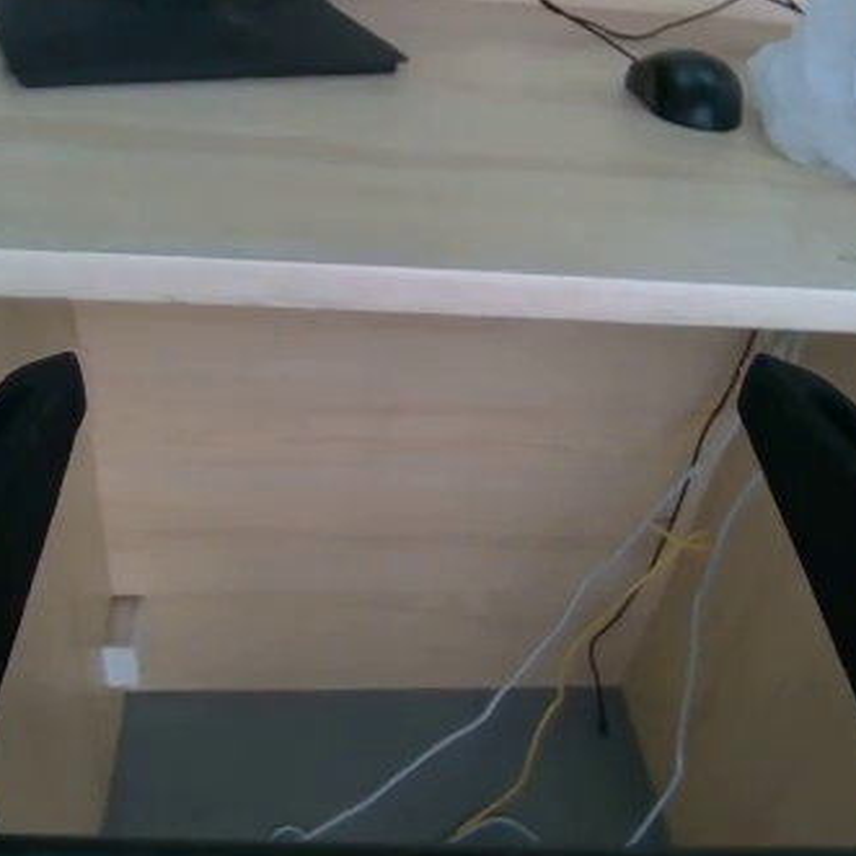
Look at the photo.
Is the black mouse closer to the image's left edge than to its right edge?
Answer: no
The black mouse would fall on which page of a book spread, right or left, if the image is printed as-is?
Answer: right
